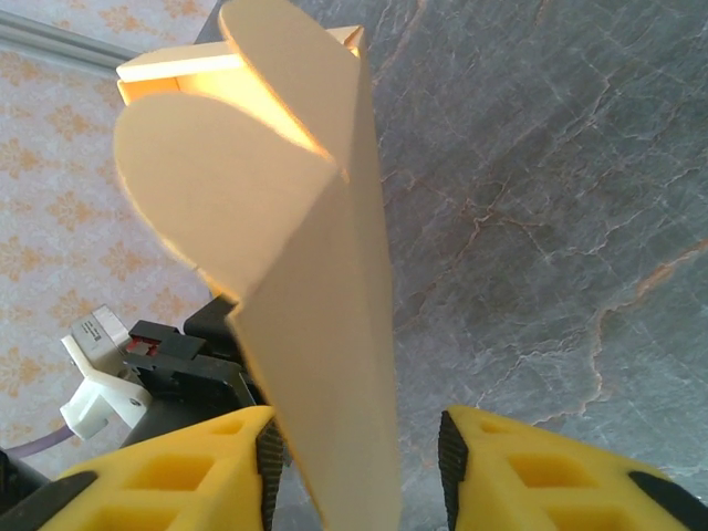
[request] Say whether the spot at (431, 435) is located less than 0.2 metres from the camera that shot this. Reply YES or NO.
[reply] NO
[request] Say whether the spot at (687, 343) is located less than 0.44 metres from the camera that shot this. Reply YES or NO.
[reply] YES
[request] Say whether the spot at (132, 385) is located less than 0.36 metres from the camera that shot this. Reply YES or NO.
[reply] YES
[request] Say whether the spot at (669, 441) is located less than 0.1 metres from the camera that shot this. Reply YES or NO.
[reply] NO
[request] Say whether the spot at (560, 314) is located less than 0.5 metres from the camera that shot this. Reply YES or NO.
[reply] YES
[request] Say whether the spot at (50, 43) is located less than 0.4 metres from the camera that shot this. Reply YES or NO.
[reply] NO
